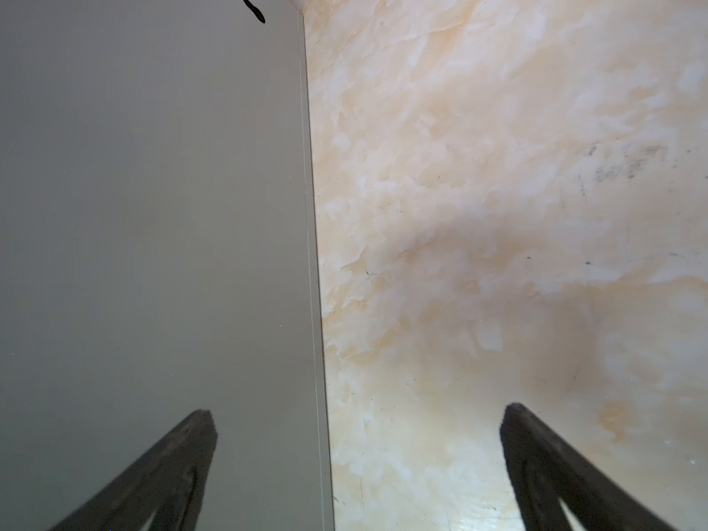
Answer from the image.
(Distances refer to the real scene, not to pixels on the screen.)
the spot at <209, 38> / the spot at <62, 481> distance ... 25.5 centimeters.
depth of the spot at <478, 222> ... 17.4 centimeters.
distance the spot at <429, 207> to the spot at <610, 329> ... 11.0 centimeters.
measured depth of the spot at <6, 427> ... 10.5 centimeters.
